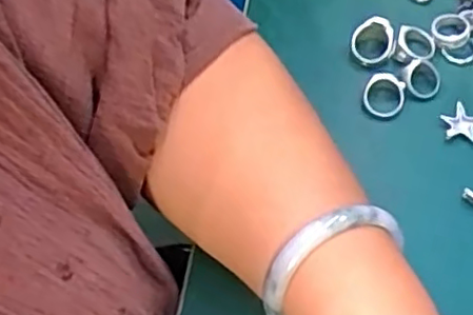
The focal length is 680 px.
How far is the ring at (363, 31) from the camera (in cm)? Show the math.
Edges: (373, 16), (373, 66)
Real size ≈ 3.0 cm
Apparent size = 66 - 16 = 50 px
Distance from the camera = focal length * real size / apparent size = 680 * 3.0 / 50 = 40.8 cm
